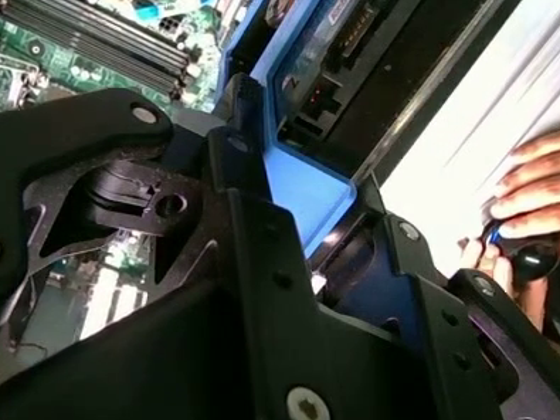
Q1. Compute the depth of the spot at pixel column 316, row 119 in camera coordinates. Roughly is fine.
A1. about 14 centimetres

Q2. So how far away from us is the spot at pixel column 538, row 152 in this picture? Roughly is fine.
A2. about 46 centimetres

Q3. How distant is the spot at pixel column 521, row 216 from the spot at pixel column 250, row 158? Roughly is fine.
A3. about 41 centimetres

